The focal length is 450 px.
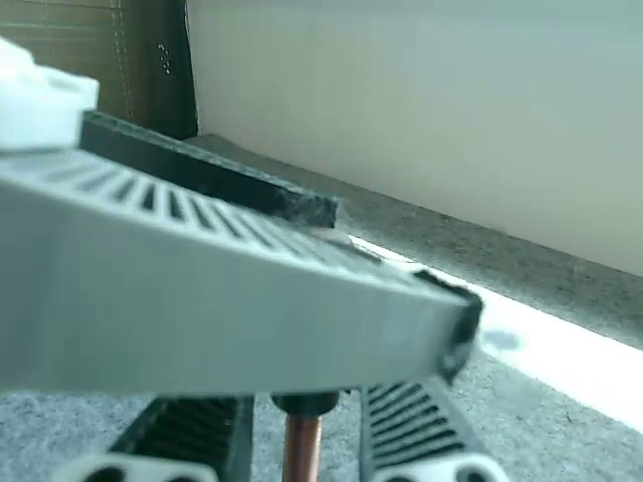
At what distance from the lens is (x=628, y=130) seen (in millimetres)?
390

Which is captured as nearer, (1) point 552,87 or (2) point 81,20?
(1) point 552,87

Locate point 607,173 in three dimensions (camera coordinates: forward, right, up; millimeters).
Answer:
(412, 249, 62)

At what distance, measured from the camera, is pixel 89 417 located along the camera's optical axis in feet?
0.87

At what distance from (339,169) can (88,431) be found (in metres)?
0.44

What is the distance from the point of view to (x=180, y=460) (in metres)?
0.08

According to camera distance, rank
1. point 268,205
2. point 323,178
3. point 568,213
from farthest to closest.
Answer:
point 323,178
point 568,213
point 268,205

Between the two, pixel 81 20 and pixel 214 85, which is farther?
pixel 214 85

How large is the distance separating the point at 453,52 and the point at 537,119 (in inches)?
4.29

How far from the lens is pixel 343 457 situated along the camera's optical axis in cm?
24.7

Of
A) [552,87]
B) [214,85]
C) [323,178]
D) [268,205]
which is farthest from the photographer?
[214,85]

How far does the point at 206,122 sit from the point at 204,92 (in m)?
0.05

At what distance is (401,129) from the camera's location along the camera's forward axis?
1.753 ft

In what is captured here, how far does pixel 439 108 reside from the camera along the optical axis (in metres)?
0.50

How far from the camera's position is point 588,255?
1.468 ft

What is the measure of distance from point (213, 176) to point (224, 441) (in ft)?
0.18

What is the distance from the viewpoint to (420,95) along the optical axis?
0.51 m

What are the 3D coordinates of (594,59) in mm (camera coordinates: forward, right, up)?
(388, 223, 156)

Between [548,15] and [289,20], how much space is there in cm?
31.8

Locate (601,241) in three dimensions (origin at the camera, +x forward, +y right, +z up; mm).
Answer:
(435, 257, 0)

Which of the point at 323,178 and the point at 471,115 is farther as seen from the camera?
the point at 323,178

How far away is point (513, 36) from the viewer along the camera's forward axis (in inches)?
16.64

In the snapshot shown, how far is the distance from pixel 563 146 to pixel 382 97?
0.682 ft
